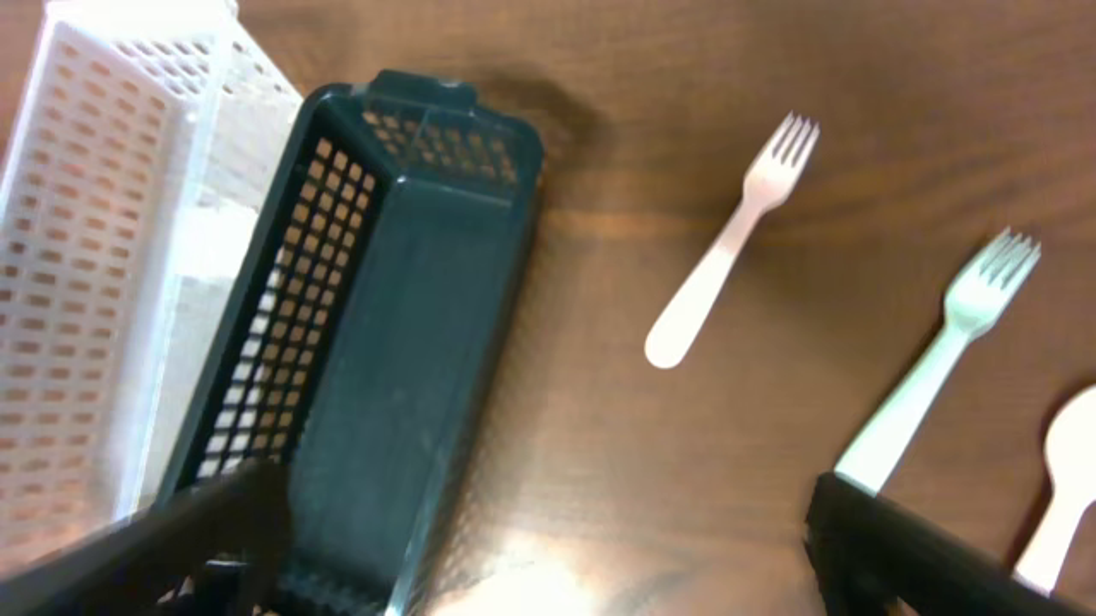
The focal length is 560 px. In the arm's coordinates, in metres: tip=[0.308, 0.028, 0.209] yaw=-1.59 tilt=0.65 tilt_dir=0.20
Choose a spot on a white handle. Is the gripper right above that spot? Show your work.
White handle: pixel (675, 331)
Where the gripper would land: (609, 448)
Offset right in the image ~ 0.038 m
Offset up in the image ~ 0.065 m
Image right, in the arm's axes = (cos(yaw), sin(yaw)) = (cos(-1.59), sin(-1.59)) = (-0.019, -1.000)
Image up, in the arm's axes = (-sin(yaw), cos(yaw)) = (1.000, -0.019)
Move = offset right * image right + offset up * image up = 0.038 * (-0.019, -1.000) + 0.065 * (1.000, -0.019) = (0.064, -0.039) m
Goal = tip + move = (0.308, 0.028) + (0.064, -0.039) = (0.372, -0.011) m
Length of the move = sqrt(0.064**2 + (-0.039)**2) = 0.075 m
Lined up (within 0.02 m)? 0.075 >= 0.02, so no
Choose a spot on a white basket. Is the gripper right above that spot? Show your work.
White basket: pixel (161, 103)
Where the gripper would land: (609, 448)
Offset right in the image ~ -0.302 m
Offset up in the image ~ 0.226 m
Image right, in the arm's axes = (cos(yaw), sin(yaw)) = (cos(-1.59), sin(-1.59)) = (-0.019, -1.000)
Image up, in the arm's axes = (-sin(yaw), cos(yaw)) = (1.000, -0.019)
Move = offset right * image right + offset up * image up = -0.302 * (-0.019, -1.000) + 0.226 * (1.000, -0.019) = (0.232, 0.298) m
Goal = tip + move = (0.308, 0.028) + (0.232, 0.298) = (0.540, 0.326) m
Length of the move = sqrt(0.232**2 + 0.298**2) = 0.378 m
Lined up (within 0.02 m)? 0.378 >= 0.02, so no
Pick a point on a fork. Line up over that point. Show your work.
Fork: pixel (778, 165)
Where the gripper would land: (609, 448)
Offset right in the image ~ 0.099 m
Offset up in the image ~ 0.159 m
Image right, in the arm's axes = (cos(yaw), sin(yaw)) = (cos(-1.59), sin(-1.59)) = (-0.019, -1.000)
Image up, in the arm's axes = (-sin(yaw), cos(yaw)) = (1.000, -0.019)
Move = offset right * image right + offset up * image up = 0.099 * (-0.019, -1.000) + 0.159 * (1.000, -0.019) = (0.157, -0.102) m
Goal = tip + move = (0.308, 0.028) + (0.157, -0.102) = (0.465, -0.074) m
Length of the move = sqrt(0.157**2 + (-0.102)**2) = 0.187 m
Lined up already (within 0.02 m)? 0.187 >= 0.02, so no
